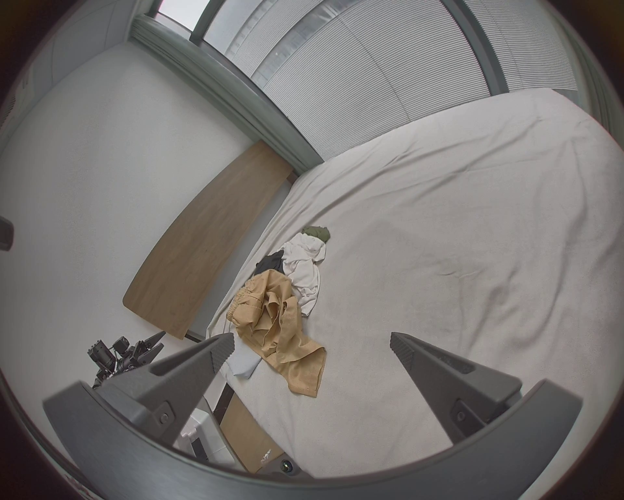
Question: Give the depth of point (x=291, y=195) relative to the camera. Measure in millimeters. Roughly is fine. Format: JSON
Answer: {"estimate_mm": 1168}

Question: Has point (x=416, y=175) got more than 700mm of space between it and the camera? Format: JSON
Answer: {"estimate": false}

Question: Distance from camera to point (x=333, y=141) minus distance to point (x=437, y=127): what is it? Measure in millimeters. Roughly is fine. Format: JSON
Answer: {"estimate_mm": 624}

Question: Determine the distance from point (x=280, y=213) to point (x=437, y=127). Measure in millimeters. Roughly is fine. Format: JSON
Answer: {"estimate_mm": 1012}

